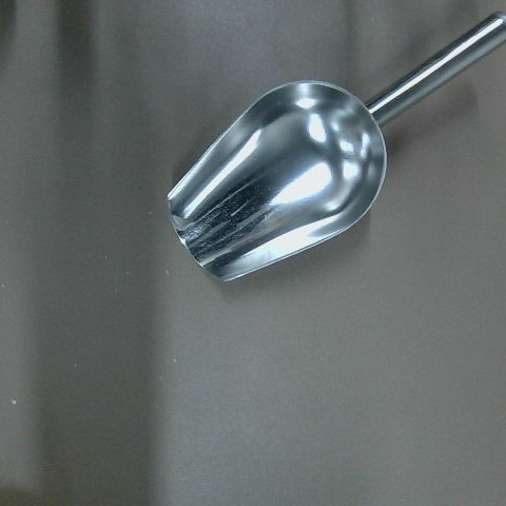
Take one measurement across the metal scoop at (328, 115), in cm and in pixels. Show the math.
True span ≈ 7.6 cm
Edge pixels: (295, 82), (384, 171)
Apparent span = √((384 − 295)² + (171 − 82)²) = 126 px
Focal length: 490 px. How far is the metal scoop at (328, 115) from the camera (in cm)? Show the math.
Depth = focal length × true span / apparent span = 490 × 7.6 / 126 = 29.6 cm
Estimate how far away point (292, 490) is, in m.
0.349
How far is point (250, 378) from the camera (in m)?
0.344
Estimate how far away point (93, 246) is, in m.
0.338
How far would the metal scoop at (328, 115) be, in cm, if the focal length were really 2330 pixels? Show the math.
Depth = focal length × true span / apparent span = 2330 × 7.6 / 126 = 140.5 cm
